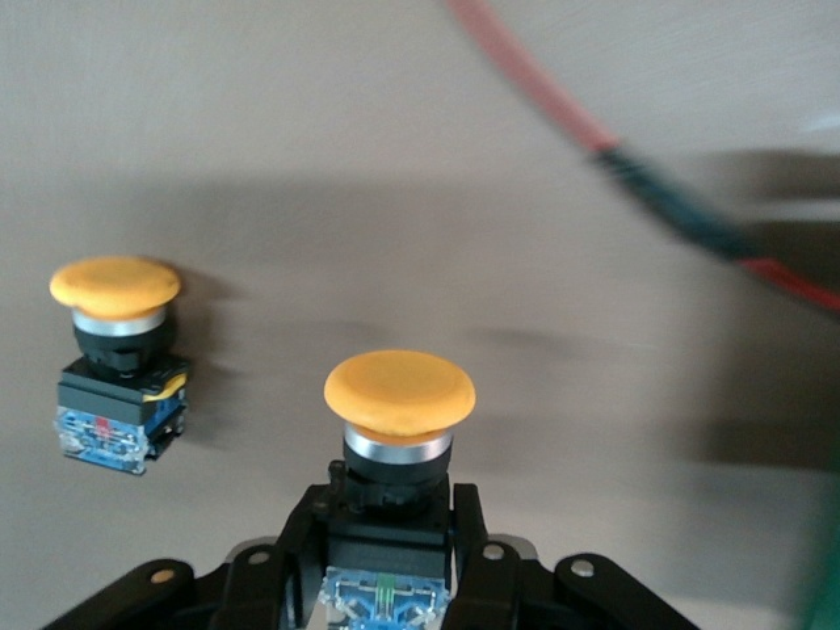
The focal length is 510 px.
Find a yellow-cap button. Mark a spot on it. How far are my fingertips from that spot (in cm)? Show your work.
Where the fingertips would meet: pixel (392, 512), depth ≈ 16.4 cm
Yellow-cap button: pixel (391, 393), depth ≈ 12.3 cm
Forward = object depth - fingertip depth = 12.3 - 16.4 = -4.1 cm
Right of the fingertips ≈ 0.3 cm
Down from the fingertips ≈ -4.5 cm
Straight-line distance = sqrt(forward^2 + right^2 + down^2) = sqrt((-4.1)^2 + 0.3^2 + (-4.5)^2) = 6.1 cm
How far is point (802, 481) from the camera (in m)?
0.192
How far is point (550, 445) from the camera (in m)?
0.203
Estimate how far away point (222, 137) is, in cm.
17.5
